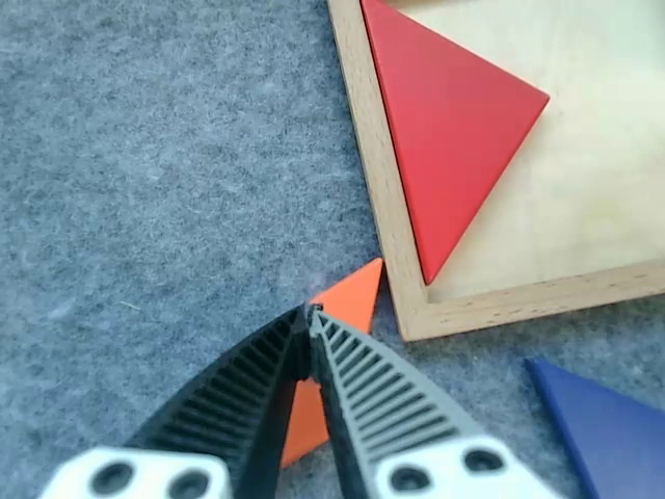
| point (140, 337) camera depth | 14.3 centimeters |
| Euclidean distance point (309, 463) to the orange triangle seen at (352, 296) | 4.8 centimeters |
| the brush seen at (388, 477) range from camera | Not in frame |
